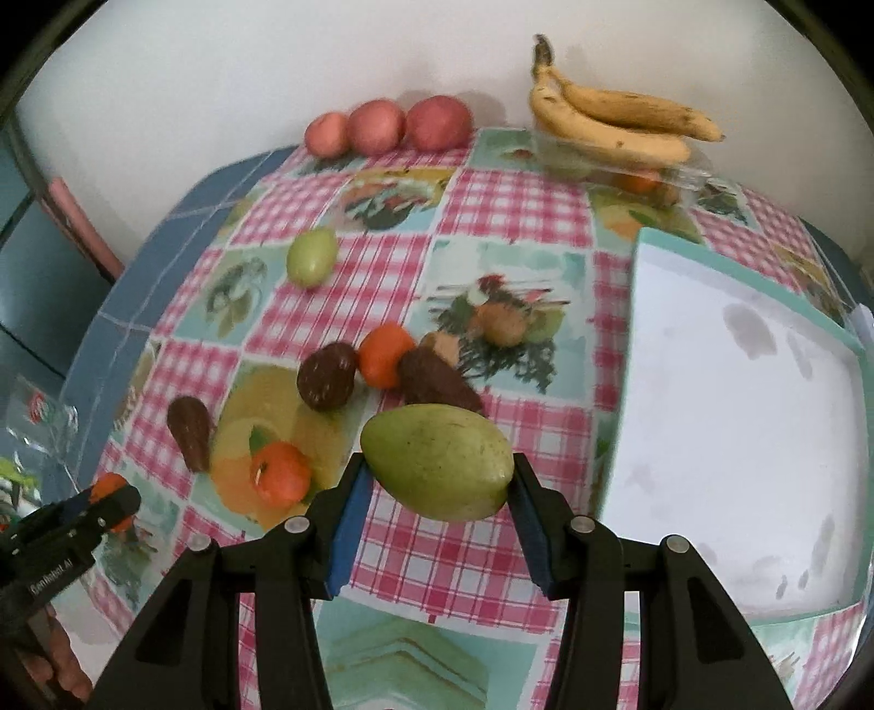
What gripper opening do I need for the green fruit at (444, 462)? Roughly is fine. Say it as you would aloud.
five centimetres
